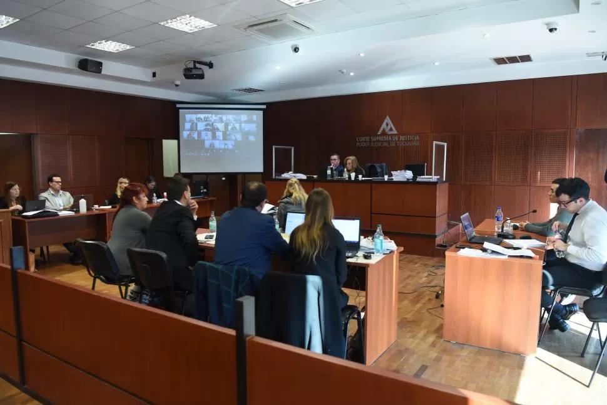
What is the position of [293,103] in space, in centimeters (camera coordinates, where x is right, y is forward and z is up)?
(-25, 1019, 239)

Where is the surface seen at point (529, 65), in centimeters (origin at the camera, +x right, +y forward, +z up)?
(395, 740, 239)

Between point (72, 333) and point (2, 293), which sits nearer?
point (72, 333)

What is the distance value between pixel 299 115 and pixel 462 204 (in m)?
4.26

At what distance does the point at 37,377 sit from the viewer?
2381 millimetres

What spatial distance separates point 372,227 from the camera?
7.00 m

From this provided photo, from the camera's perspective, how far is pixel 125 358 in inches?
71.5

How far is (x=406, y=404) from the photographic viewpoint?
112 cm

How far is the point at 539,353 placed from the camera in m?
3.35

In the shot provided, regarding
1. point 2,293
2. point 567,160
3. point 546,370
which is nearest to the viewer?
point 2,293

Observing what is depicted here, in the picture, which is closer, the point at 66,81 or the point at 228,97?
the point at 66,81

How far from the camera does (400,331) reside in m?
3.84

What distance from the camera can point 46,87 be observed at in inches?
313

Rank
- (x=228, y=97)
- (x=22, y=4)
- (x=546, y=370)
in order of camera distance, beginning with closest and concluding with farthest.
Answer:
(x=546, y=370) → (x=22, y=4) → (x=228, y=97)

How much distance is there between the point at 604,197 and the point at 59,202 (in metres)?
9.05

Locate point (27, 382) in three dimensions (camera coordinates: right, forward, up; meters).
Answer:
(-1.62, 2.48, -1.05)

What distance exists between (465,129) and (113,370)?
25.3 ft

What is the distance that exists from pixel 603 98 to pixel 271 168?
686cm

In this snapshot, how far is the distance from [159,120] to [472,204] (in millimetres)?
7180

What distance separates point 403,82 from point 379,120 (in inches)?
35.9

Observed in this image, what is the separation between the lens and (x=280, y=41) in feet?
21.5

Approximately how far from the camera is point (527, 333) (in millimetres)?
3287

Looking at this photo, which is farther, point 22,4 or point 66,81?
point 66,81
